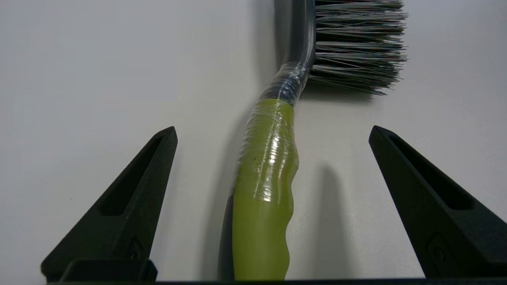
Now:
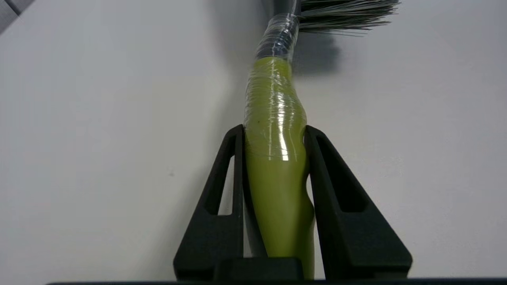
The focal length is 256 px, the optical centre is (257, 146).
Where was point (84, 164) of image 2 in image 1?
[22, 165]
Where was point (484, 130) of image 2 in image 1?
[477, 147]
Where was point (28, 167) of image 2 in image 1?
out of view
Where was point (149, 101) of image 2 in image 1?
[113, 95]
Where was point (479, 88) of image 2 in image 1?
[471, 104]
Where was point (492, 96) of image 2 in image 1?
[484, 112]
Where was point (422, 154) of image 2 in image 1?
hidden
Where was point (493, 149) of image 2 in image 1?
[486, 168]
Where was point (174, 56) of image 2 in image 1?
[147, 46]
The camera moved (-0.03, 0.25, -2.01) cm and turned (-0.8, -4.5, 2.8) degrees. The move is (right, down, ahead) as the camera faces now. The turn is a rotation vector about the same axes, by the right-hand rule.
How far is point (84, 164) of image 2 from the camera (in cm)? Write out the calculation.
Same point in image 1: (22, 165)
Lens distortion: small
Corrected for the turn = (22, 165) rotated by (0.8, 4.5, -2.8) degrees = (58, 171)
Disparity in x = 58 − 84 = -26 px
Pixels from centre = 58 − 257 = -199 px
Depth = (focal length × move right − pixels from centre × move ahead) ÷ disparity = (256 × (-0.03) − (-199) × (-2.01)) ÷ (-26) = (-7.68 − 399.99) ÷ (-26) = -407.67 ÷ (-26) = 15.7 cm
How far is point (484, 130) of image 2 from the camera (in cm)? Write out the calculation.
Same point in image 1: (477, 147)
Lens distortion: small
Corrected for the turn = (477, 147) rotated by (0.8, 4.5, -2.8) degrees = (514, 131)
Disparity in x = 514 − 484 = 30 px
Pixels from centre = 514 − 257 = 257 px
Depth = (focal length × move right − pixels from centre × move ahead) ÷ disparity = (256 × (-0.03) − 257 × (-2.01)) ÷ 30 = (-7.68 − (-516.57)) ÷ 30 = 508.89 ÷ 30 = 17.0 cm
